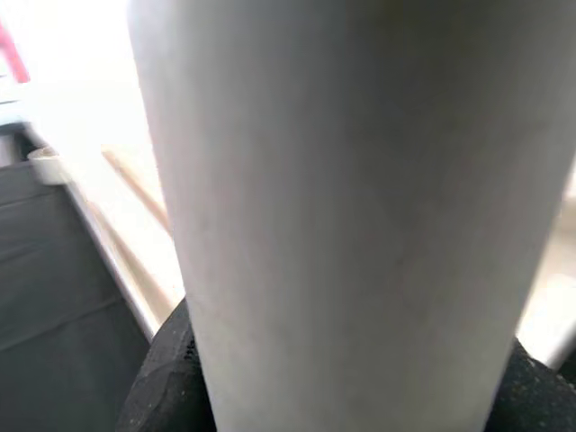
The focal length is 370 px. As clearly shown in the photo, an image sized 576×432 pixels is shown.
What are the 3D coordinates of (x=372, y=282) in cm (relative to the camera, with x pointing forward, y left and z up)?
(4.6, -1.1, -0.9)

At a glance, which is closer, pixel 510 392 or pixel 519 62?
pixel 519 62

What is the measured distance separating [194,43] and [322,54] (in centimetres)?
1.5

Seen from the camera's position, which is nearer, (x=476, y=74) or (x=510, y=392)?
(x=476, y=74)

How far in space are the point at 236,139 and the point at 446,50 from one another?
0.94 inches

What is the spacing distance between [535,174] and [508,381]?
1.55 inches

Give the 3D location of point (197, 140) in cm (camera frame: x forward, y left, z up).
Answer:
(4.5, 1.1, 0.9)

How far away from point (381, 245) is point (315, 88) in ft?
0.07

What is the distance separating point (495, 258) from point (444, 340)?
0.55 inches

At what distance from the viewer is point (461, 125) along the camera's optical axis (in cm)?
3.9

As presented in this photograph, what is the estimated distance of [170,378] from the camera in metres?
0.06

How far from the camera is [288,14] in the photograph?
0.04 m

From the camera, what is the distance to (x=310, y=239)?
0.04 m

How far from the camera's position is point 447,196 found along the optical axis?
0.04m

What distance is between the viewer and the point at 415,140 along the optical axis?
1.55 inches

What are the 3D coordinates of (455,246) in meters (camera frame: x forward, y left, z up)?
(0.045, -0.021, -0.004)

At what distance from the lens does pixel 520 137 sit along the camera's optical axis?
4.1cm

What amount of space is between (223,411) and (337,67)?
0.06m

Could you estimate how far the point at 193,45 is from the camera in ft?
0.13

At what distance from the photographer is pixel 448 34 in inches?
1.40
